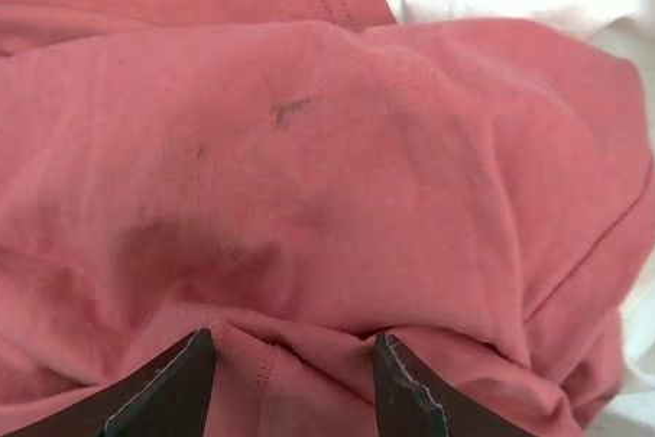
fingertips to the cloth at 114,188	6.9 cm
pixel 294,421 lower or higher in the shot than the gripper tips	lower
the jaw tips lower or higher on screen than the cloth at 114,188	lower
